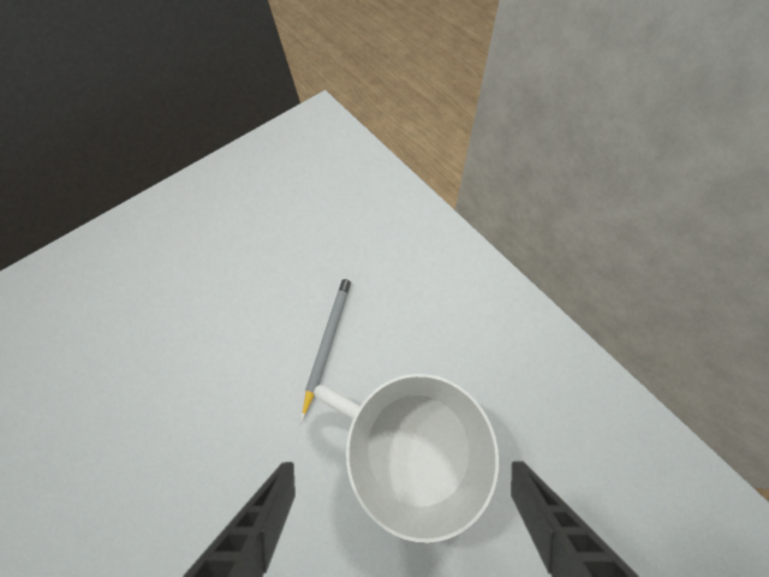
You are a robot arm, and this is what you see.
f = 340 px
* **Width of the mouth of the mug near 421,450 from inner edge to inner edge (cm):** 8.6 cm
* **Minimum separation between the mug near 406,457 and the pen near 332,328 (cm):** 2.2 cm
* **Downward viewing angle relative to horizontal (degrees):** 66°
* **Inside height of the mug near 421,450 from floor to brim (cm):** 6.4 cm
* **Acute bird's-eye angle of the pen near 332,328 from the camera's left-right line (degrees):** 76°
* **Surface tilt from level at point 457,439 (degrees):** 0°
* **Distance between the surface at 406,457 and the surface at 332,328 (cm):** 11.9 cm
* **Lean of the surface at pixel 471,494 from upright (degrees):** 4°
